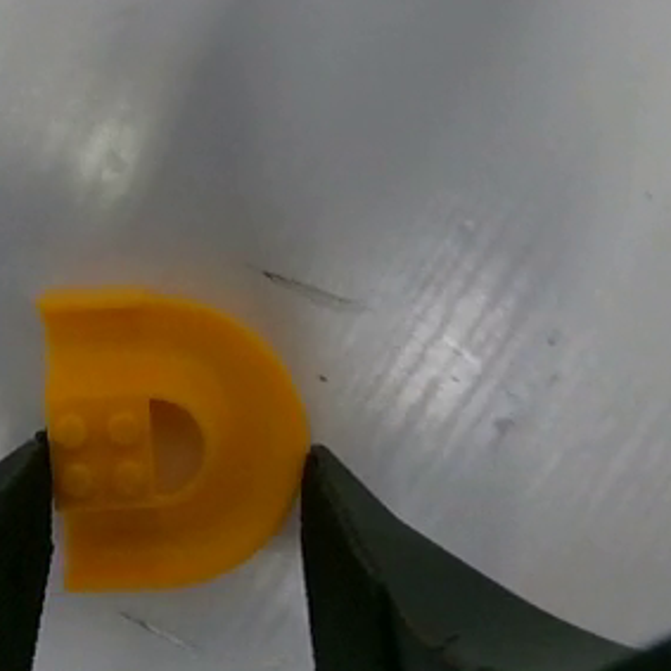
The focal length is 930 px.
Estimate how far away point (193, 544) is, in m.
0.145
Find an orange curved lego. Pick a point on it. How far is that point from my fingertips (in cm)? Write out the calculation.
Where the fingertips would meet: at (175, 462), depth ≈ 14.9 cm
Orange curved lego: at (133, 356), depth ≈ 13.9 cm
Forward = object depth - fingertip depth = 13.9 - 14.9 = -1.0 cm
Right of the fingertips ≈ -0.6 cm
Down from the fingertips ≈ -1.7 cm
Distance = √(forward² + right² + down²) = √((-1.0)² + (-0.6)² + (-1.7)²) = 2.1 cm
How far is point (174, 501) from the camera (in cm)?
14.4
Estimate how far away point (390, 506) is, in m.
0.154
